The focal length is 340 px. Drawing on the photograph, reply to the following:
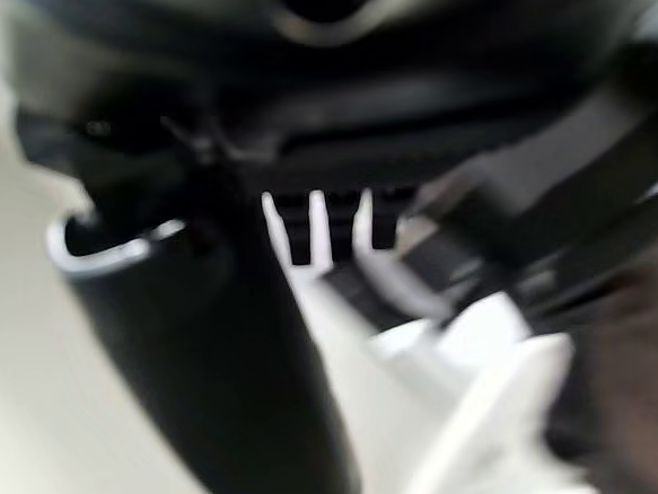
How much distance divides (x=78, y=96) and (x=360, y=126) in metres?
0.052

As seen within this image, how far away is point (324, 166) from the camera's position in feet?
0.236

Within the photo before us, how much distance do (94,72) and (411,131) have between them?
58 mm

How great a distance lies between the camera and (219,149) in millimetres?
67

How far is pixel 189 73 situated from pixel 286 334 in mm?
62

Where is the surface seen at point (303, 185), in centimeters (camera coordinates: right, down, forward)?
(-0.6, -1.4, 8.0)

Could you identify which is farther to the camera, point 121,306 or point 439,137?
point 121,306

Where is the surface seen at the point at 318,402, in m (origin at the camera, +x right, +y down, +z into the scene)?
(-0.003, 0.046, 0.099)

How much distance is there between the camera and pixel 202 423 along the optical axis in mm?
91

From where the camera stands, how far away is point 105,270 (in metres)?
0.103

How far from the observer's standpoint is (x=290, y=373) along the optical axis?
9.2cm

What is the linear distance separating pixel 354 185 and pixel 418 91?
2.6cm

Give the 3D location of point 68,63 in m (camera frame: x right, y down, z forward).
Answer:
(-0.047, -0.033, 0.063)

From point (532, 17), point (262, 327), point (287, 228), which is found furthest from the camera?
point (287, 228)

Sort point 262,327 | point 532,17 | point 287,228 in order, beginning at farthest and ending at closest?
point 287,228, point 262,327, point 532,17

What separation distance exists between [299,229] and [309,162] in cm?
6.3

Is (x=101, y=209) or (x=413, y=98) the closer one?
(x=413, y=98)

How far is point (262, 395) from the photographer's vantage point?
0.091 meters

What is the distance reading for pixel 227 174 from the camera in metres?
0.073

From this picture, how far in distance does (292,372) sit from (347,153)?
0.059 meters

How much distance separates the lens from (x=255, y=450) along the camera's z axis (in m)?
0.096

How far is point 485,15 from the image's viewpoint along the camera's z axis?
61 mm

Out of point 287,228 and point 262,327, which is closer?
point 262,327
